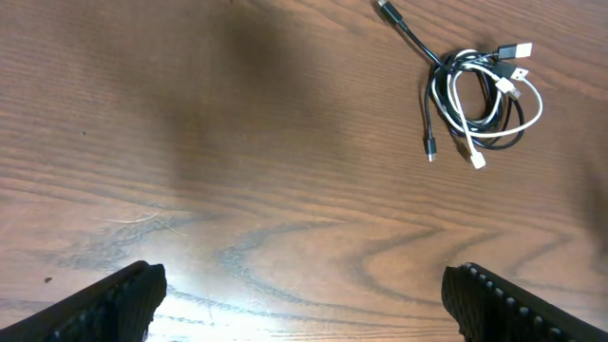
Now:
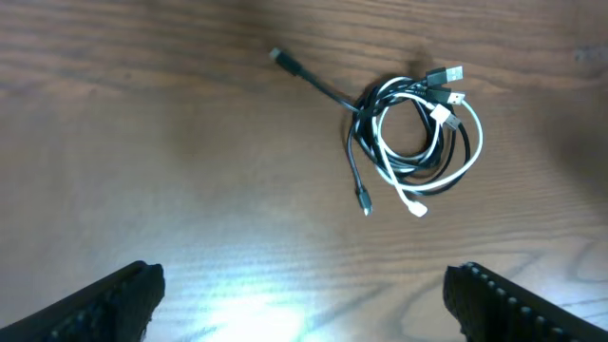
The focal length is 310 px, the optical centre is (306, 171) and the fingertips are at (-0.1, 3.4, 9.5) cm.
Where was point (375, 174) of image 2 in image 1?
[441, 127]
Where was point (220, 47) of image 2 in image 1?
out of view
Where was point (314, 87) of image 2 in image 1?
[405, 39]
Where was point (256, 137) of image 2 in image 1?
[350, 70]
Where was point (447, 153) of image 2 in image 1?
[503, 121]
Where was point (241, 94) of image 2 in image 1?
[344, 32]
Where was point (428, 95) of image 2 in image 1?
[496, 68]
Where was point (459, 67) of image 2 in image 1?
[529, 44]
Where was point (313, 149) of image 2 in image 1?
[394, 93]
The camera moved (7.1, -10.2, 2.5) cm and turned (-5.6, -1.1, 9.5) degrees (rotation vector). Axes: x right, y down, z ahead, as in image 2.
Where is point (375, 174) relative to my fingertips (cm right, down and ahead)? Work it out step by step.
Same point in image 1: (441, 127)
Lens distortion: small
Without the rotation = (441, 127) rotated by (5.6, 1.1, -9.5) degrees = (439, 72)
Disparity in y = 72 - 174 = -102 px
Pixels from centre = 72 - 171 = -99 px
Depth = (focal length · move down - pixels from centre · move ahead) / disparity = (310 · (-10.2) - (-99) · 2.5) / (-102) = (-3162 - (-247.5)) / (-102) = -2914.5 / (-102) = 28.6 cm
Right of the camera = (x - centre x) · depth / focal length = (375 - 306) · 28.6 / 310 = 6.4 cm
Down from the camera = (y - centre y) · depth / focal length = (174 - 171) · 28.6 / 310 = 0.3 cm
From the fingertips = (right, down, depth) - fingertips = (6.4, 0.3, 28.6) - (-0.1, 3.4, 9.5) = (6.5, -3.1, 19.1) cm
If I closed now, would that point be between the fingertips? no
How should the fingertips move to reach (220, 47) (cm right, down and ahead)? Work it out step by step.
Same point in image 1: out of view, so can't triangulate
Depth ≈ 24.9 cm
Right of the camera = (x - centre x) · depth / focal length = (220 - 306) · 24.9 / 310 = -6.9 cm
Down from the camera = (y - centre y) · depth / focal length = (47 - 171) · 24.9 / 310 = -10.0 cm
From the fingertips = (right, down, depth) - fingertips = (-6.9, -10.0, 24.9) - (-0.1, 3.4, 9.5) = (-6.8, -13.4, 15.4) cm
If I closed now, would that point be between the fingertips? no
